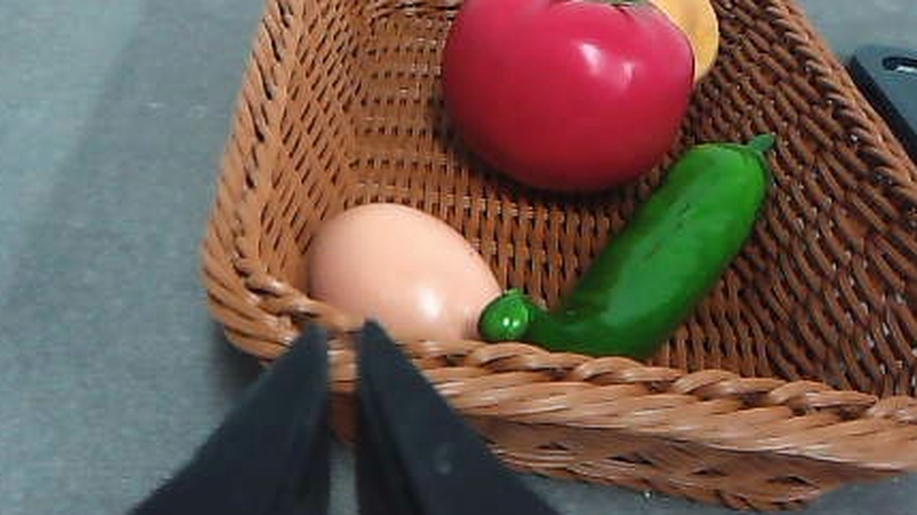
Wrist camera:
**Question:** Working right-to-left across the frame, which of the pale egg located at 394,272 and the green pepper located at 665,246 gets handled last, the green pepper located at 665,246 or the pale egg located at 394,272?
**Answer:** the pale egg

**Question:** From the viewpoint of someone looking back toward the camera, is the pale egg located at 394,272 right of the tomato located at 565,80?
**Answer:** yes

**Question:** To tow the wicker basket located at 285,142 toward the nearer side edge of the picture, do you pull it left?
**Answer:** yes

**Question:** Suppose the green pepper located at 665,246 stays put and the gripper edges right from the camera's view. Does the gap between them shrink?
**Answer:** yes

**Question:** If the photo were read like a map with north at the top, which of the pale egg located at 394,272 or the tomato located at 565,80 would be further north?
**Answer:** the tomato

